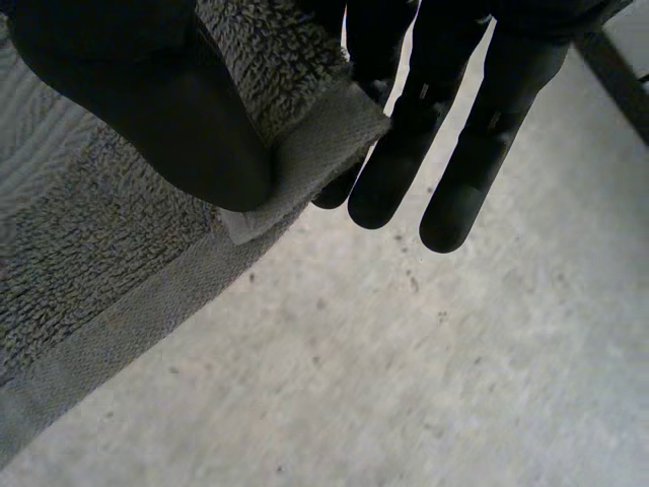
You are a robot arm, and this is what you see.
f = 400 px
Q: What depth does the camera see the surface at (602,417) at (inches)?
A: 30.3
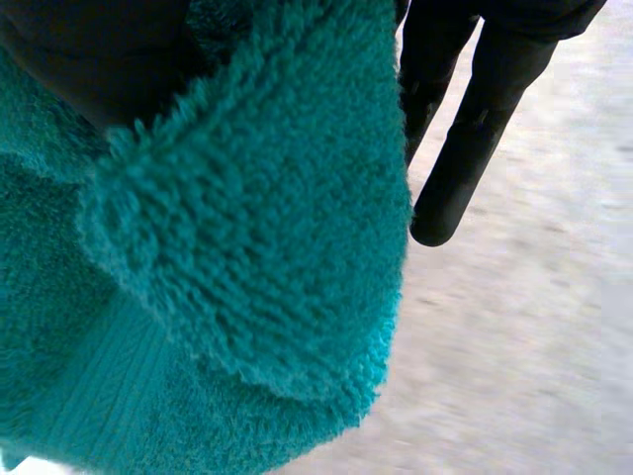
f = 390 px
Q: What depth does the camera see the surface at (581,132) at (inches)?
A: 23.4
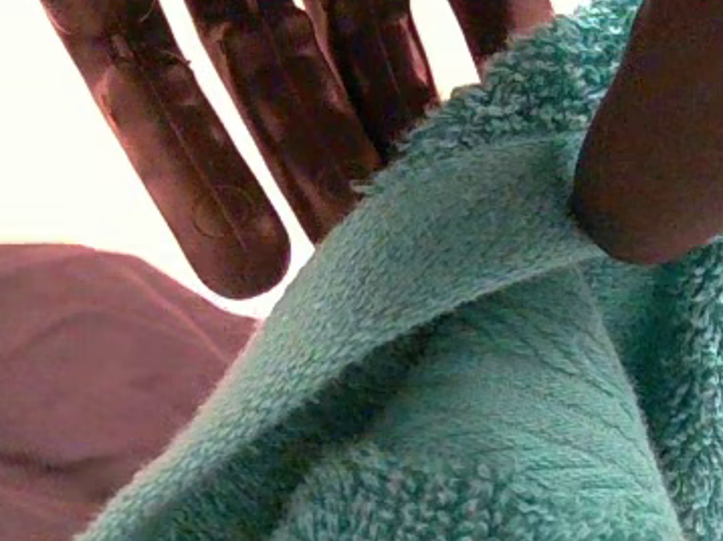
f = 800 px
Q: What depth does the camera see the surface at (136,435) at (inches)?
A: 12.3
